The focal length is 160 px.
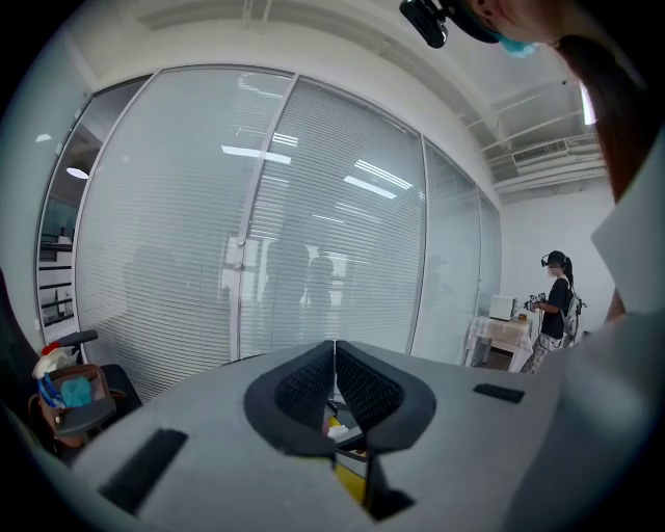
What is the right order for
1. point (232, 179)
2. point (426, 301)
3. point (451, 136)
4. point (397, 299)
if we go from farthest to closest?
1. point (451, 136)
2. point (426, 301)
3. point (397, 299)
4. point (232, 179)

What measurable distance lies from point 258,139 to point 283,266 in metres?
0.654

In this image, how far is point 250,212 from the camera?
2.038 ft

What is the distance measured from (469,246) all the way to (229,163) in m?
2.020

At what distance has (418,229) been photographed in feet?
3.286

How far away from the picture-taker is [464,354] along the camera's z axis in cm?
142.0

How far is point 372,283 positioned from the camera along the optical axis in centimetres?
86.2

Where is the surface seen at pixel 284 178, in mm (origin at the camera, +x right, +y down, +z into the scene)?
(-237, -414, 677)

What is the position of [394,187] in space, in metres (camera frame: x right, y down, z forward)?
(0.394, -0.501, 0.921)

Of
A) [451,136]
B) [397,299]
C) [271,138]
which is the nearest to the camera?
[271,138]

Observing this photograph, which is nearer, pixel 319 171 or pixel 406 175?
pixel 319 171

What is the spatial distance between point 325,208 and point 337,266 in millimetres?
298

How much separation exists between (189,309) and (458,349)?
2.293 metres

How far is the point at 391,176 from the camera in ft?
2.994

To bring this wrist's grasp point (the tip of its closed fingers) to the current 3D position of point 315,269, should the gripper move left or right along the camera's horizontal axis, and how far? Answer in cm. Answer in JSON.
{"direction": "left", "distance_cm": 9.5}

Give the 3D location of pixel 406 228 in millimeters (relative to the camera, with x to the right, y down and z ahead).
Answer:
(479, -240, 959)

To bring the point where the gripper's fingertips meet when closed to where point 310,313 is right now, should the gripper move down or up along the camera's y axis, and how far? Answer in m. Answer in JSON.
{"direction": "down", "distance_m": 0.183}

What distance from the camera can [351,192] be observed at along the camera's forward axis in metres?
0.808

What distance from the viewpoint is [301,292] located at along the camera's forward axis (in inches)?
28.27

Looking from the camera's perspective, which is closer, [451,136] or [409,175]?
[409,175]

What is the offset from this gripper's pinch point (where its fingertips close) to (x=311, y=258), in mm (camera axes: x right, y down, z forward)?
(-114, -83, 623)

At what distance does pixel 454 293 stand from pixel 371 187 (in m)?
1.179

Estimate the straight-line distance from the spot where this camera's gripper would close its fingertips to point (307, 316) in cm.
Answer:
66.3

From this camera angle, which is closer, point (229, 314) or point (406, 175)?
point (229, 314)

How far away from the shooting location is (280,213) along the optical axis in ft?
2.214

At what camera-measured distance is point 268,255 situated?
2.164 ft

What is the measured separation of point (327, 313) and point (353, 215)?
20.83 inches
